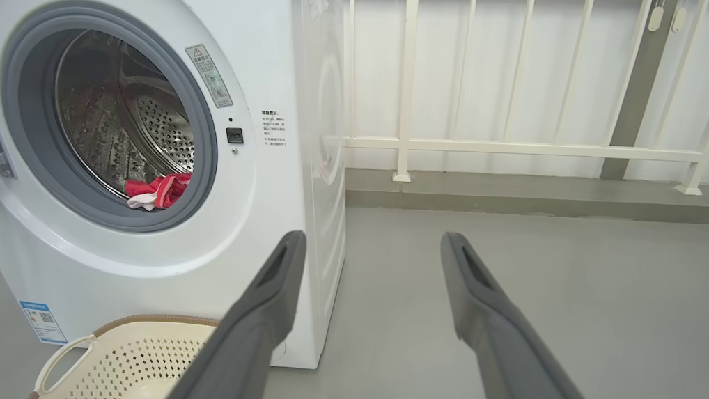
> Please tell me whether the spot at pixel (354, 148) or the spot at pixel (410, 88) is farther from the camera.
spot at pixel (354, 148)
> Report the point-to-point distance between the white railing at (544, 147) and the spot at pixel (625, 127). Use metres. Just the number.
0.34
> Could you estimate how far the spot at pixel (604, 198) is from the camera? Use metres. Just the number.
1.18
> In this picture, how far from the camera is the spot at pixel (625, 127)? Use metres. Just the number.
1.23
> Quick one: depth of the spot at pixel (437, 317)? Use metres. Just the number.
0.76
